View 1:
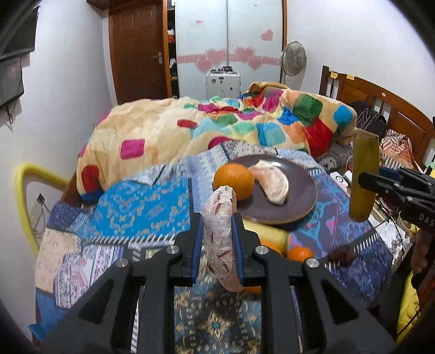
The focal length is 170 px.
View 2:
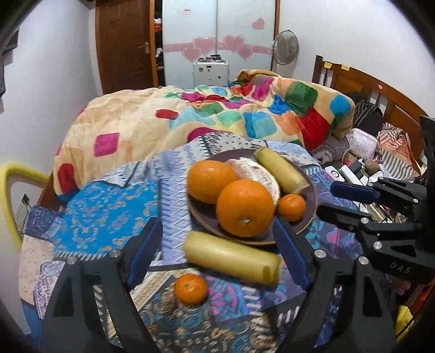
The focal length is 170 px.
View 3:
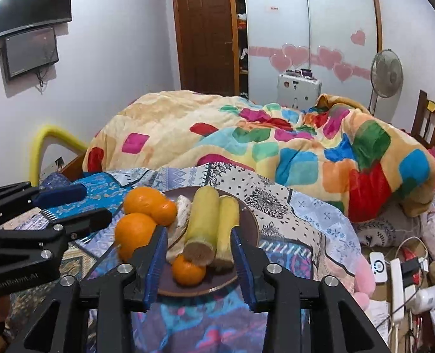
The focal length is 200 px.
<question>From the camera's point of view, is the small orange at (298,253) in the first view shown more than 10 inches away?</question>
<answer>No.</answer>
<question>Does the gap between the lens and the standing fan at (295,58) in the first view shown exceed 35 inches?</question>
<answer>Yes.</answer>
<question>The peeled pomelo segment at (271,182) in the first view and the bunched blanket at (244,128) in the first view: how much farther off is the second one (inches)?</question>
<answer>Approx. 12.6 inches.</answer>
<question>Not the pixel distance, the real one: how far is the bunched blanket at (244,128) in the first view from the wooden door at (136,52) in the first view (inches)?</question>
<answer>Approx. 95.3 inches.</answer>
